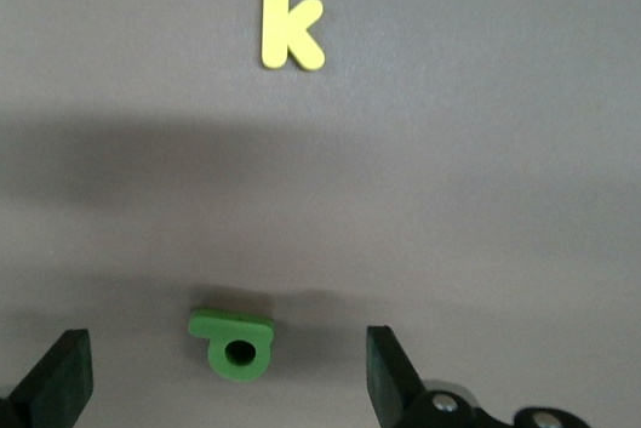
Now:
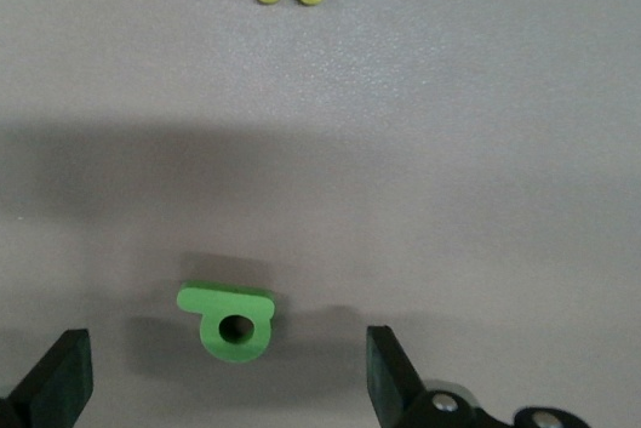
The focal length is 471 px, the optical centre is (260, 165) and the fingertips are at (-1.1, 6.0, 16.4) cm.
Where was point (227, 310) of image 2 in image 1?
[232, 336]
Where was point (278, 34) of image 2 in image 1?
[280, 93]
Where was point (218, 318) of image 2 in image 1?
[224, 342]
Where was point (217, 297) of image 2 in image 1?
[223, 324]
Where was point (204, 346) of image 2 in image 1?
[211, 366]
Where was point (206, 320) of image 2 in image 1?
[213, 344]
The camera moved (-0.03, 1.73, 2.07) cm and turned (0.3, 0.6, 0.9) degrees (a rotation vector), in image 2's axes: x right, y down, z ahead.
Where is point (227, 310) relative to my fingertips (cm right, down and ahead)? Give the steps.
In image 1: (232, 336)
Lens distortion: small
With the camera's turn undone = (232, 336) rotated by (-0.3, -0.6, -0.9) degrees = (230, 339)
Disparity in y = 339 - 310 = 29 px
Pixels from centre = 339 - 165 = 174 px
Depth = (focal length · move down - pixels from centre · move ahead) / disparity = (471 · 1.73 - 174 · 2.07) / 29 = (814.83 - 360.18) / 29 = 454.65 / 29 = 15.7 cm
Right of the camera = (x - centre x) · depth / focal length = (227 - 260) · 15.7 / 471 = -1.1 cm
Down from the camera = (y - centre y) · depth / focal length = (310 - 165) · 15.7 / 471 = 4.8 cm
Offset = (right, down, depth) - fingertips = (-1.1, 4.8, 15.7) - (-1.1, 6.0, 16.4) = (0.0, -1.2, -0.7) cm
Would the fingertips close on that exact spot? maybe
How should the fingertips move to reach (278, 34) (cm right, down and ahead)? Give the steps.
In image 1: (280, 93)
Lens distortion: small
With the camera's turn undone = (280, 93) rotated by (-0.3, -0.6, -0.9) degrees = (274, 95)
Disparity in y = 95 - 34 = 61 px
Pixels from centre = 95 - 165 = -70 px
Depth = (focal length · move down - pixels from centre · move ahead) / disparity = (471 · 1.73 - (-70) · 2.07) / 61 = (814.83 - (-144.9)) / 61 = 959.73 / 61 = 15.7 cm
Right of the camera = (x - centre x) · depth / focal length = (278 - 260) · 15.7 / 471 = 0.6 cm
Down from the camera = (y - centre y) · depth / focal length = (34 - 165) · 15.7 / 471 = -4.4 cm
Offset = (right, down, depth) - fingertips = (0.6, -4.4, 15.7) - (-1.1, 6.0, 16.4) = (1.7, -10.4, -0.7) cm
Would the fingertips close on that exact spot? no
